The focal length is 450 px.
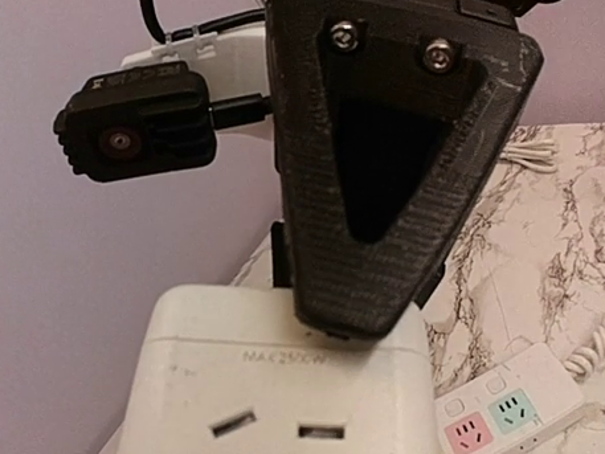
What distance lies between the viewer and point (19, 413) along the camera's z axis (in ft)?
1.567

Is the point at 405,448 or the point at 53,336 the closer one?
the point at 405,448

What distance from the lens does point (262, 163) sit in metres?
0.814

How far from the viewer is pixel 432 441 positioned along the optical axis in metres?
0.066

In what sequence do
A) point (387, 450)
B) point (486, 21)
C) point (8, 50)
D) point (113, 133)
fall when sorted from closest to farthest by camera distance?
1. point (387, 450)
2. point (486, 21)
3. point (113, 133)
4. point (8, 50)

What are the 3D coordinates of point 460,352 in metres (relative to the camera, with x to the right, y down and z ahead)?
(0.163, 0.126, 0.429)

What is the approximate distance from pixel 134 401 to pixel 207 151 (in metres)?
0.101

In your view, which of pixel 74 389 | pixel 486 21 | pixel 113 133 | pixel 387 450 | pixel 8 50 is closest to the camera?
pixel 387 450

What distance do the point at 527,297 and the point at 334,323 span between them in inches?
17.52

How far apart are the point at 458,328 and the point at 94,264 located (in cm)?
47.9

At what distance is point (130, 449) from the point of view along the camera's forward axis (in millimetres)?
63

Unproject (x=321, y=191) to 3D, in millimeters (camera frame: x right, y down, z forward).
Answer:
(3, -6, 77)

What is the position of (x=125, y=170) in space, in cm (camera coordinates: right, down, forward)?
(-6.4, -2.1, 15.3)

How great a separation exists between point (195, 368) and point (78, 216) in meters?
0.570

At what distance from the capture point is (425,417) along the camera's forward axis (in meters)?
0.068

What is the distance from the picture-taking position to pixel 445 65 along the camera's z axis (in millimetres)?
88

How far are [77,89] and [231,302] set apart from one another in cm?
60.1

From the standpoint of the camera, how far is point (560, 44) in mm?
586

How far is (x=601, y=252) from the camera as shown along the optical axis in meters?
0.429

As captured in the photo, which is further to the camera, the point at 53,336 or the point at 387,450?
the point at 53,336

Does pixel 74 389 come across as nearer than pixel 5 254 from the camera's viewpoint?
No

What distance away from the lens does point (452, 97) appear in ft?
0.294

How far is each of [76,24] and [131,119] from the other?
0.557 m
